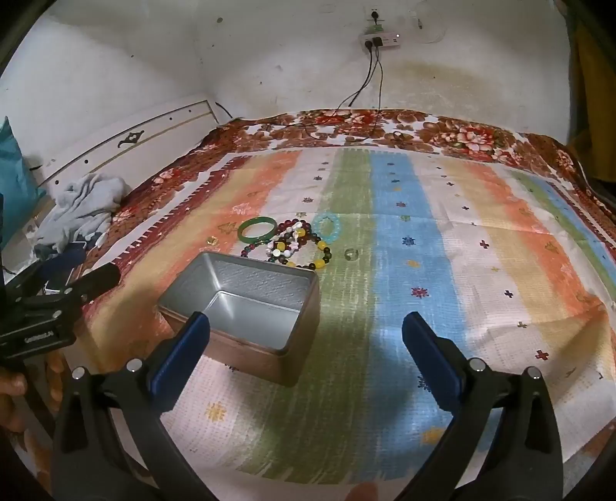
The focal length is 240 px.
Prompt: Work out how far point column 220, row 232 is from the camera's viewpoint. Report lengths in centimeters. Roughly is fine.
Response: 42 cm

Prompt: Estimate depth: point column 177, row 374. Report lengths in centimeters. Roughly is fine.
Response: 7 cm

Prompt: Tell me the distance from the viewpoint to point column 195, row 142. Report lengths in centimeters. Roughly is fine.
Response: 103 cm

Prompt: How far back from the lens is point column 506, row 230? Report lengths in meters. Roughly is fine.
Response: 0.34 m

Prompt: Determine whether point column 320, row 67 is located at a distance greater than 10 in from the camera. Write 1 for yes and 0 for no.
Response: 1

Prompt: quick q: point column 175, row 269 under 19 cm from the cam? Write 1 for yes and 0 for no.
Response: 0

